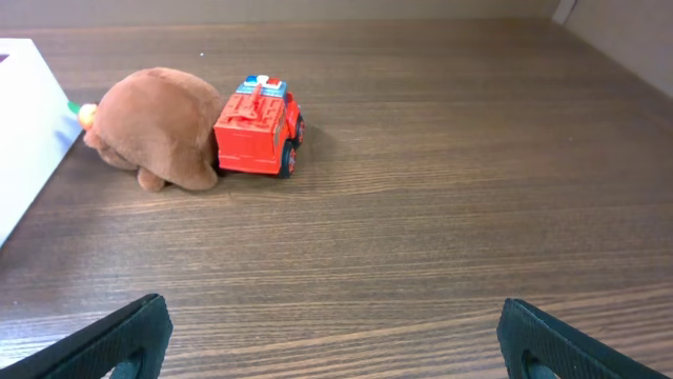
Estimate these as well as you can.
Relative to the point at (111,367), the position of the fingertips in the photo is higher.
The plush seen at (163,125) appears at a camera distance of 26.0 centimeters.
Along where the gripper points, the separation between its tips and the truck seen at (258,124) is 18.3 centimeters.
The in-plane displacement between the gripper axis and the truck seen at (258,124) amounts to 5.8 centimeters left and 0.8 centimeters up.
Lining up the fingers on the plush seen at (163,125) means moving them 13.2 centimeters left and 0.7 centimeters up.
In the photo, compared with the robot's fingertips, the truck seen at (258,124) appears higher.
